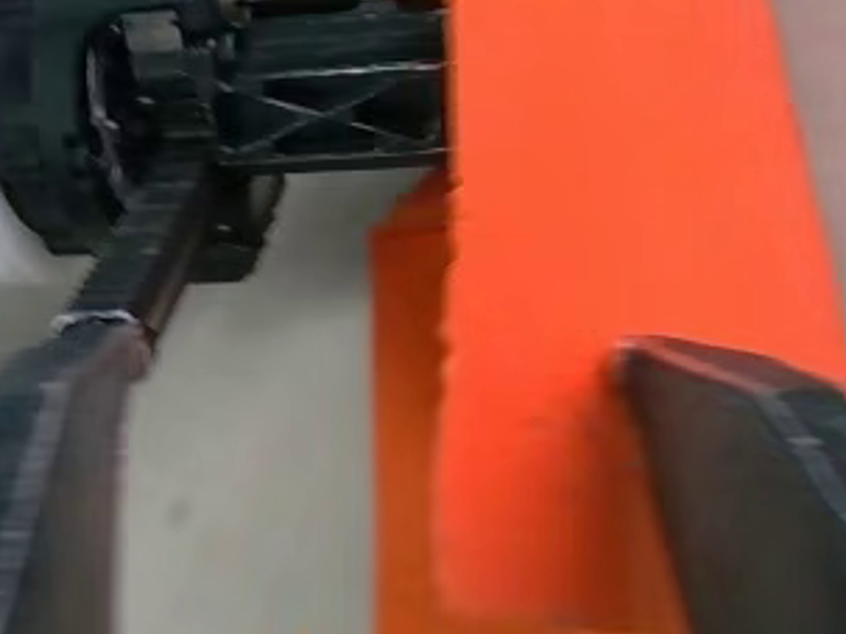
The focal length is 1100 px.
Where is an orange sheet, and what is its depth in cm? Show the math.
Location: (632, 196)
Edge pixels: (451, 229), (816, 213)
Apparent size = √((816 − 451)² + (229 − 213)²) = 365 px
Actual size ≈ 4.2 cm
Distance from the camera = focal length × actual size ÷ apparent size = 1100 × 4.2 ÷ 365 = 12.7 cm
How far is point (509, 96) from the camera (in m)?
0.14
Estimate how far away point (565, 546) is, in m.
0.10
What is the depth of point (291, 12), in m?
0.18
